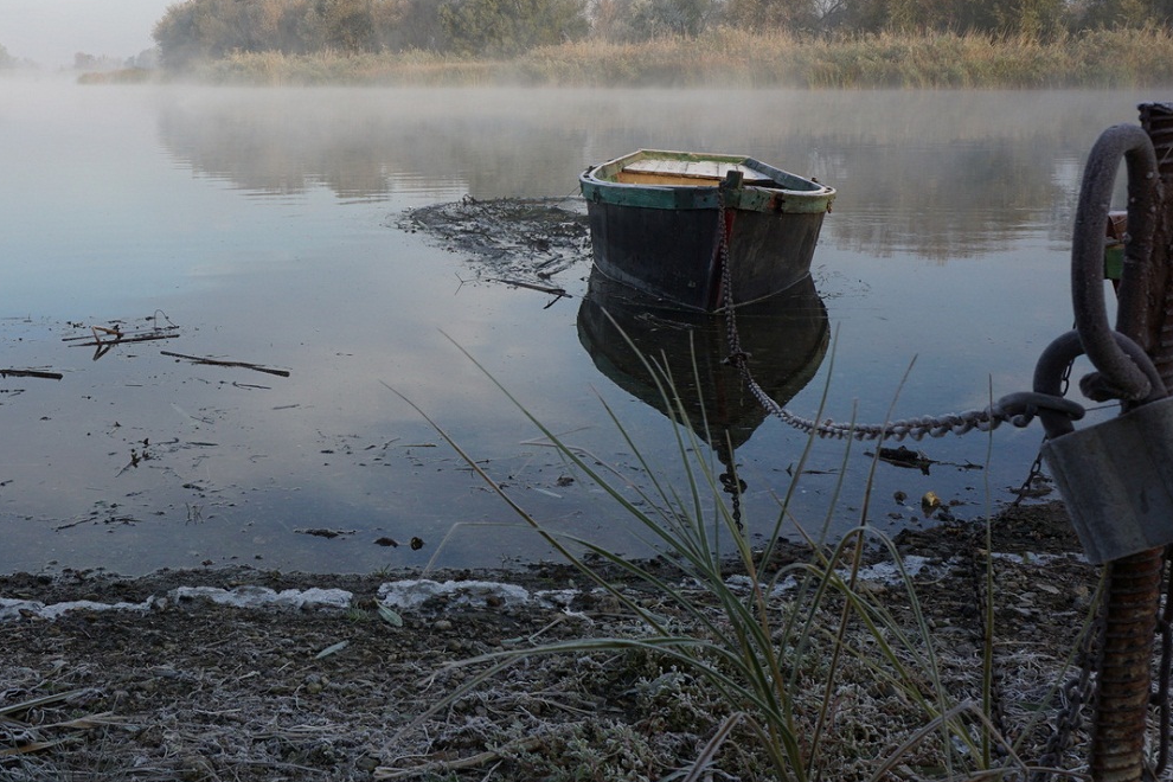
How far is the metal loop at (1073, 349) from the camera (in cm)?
140.6
